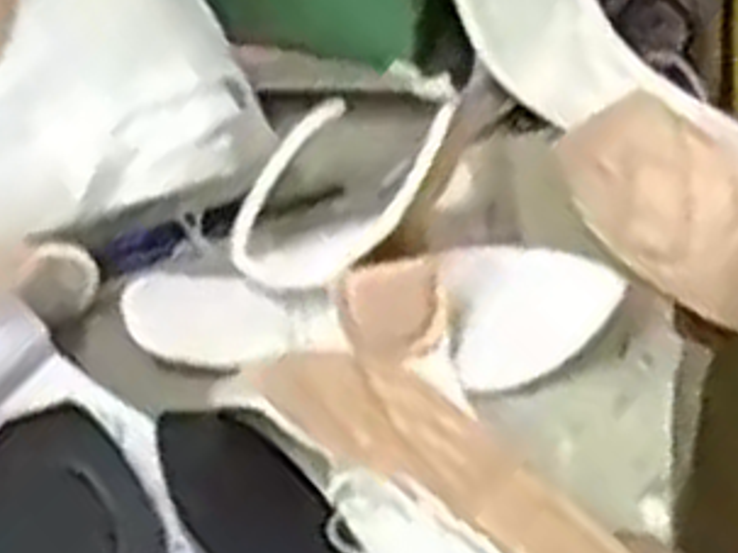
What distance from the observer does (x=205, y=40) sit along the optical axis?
0.871 m

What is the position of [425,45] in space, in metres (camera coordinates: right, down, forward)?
(0.028, -0.117, 0.918)

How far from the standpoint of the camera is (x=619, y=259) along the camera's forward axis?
867mm

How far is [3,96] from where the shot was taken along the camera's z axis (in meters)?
0.830

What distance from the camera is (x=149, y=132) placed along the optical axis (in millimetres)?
855

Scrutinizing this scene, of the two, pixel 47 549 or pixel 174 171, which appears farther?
pixel 174 171

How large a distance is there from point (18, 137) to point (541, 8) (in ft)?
0.912

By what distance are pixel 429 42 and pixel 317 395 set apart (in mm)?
219

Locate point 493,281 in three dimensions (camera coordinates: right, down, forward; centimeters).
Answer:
(5.9, 0.2, 85.8)

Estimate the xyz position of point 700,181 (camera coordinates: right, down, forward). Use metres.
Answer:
(0.157, -0.045, 0.858)

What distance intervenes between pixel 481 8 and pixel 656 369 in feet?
0.673

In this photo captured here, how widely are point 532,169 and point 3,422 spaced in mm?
290

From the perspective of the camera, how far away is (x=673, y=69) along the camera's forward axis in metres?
0.936

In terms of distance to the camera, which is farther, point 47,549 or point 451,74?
point 451,74

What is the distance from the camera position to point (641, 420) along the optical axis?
0.849m

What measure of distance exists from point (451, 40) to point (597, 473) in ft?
0.826

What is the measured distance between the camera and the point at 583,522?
2.512 ft

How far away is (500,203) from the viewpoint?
0.898 metres

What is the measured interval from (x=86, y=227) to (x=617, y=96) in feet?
0.906

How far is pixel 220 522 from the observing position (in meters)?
0.737
